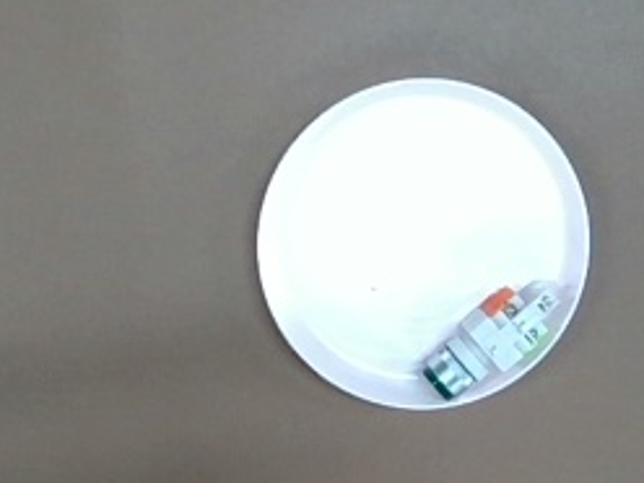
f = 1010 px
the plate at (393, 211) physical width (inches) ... 7.4
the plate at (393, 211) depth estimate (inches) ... 22.5
